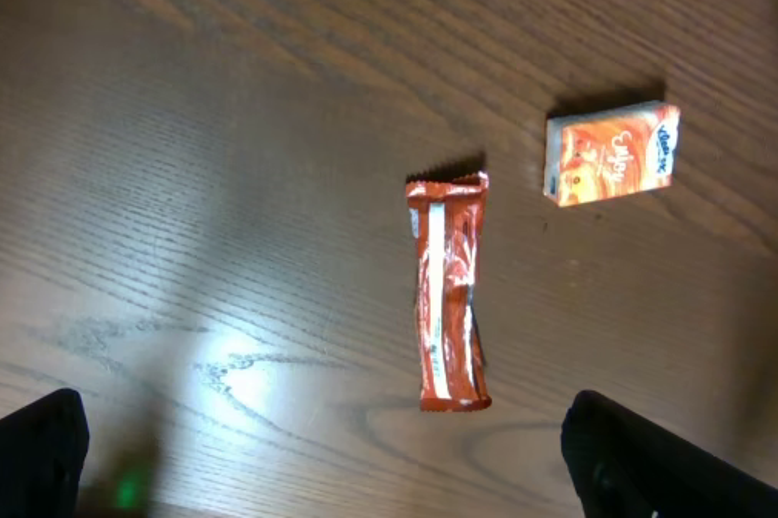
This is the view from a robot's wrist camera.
Prompt: Do we move right or left to line up with the orange packet at 608,148?
Response: right

Prompt: What is the remaining forward travel for the fingers to reach the orange packet at 608,148? In cm, please. Just the number.
Response: 22.1

